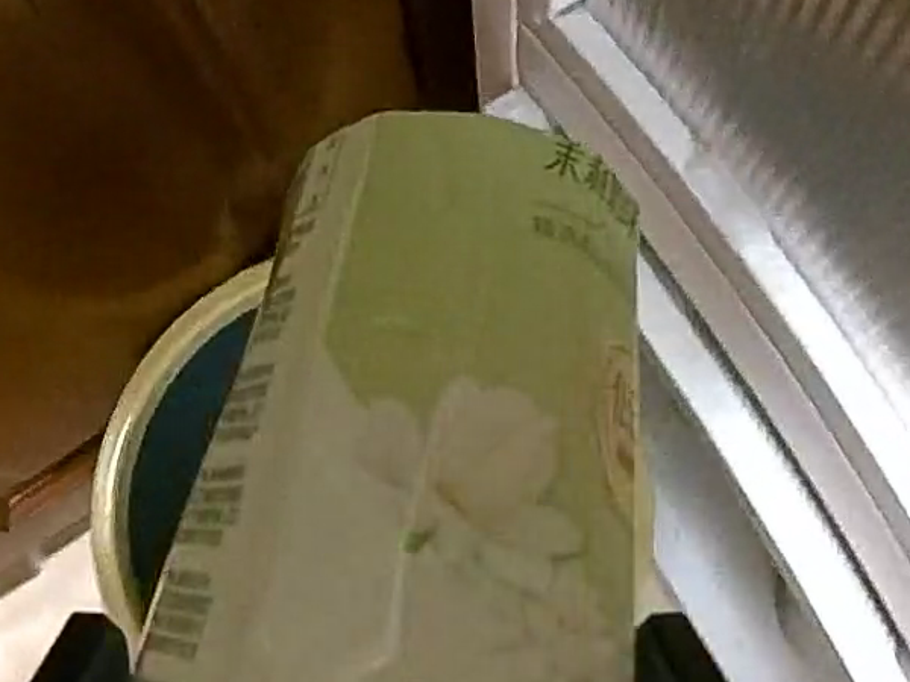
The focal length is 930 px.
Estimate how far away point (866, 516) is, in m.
0.179
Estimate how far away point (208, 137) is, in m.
0.317
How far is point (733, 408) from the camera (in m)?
0.201
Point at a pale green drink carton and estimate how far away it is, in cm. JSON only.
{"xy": [405, 525], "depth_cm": 9.6}
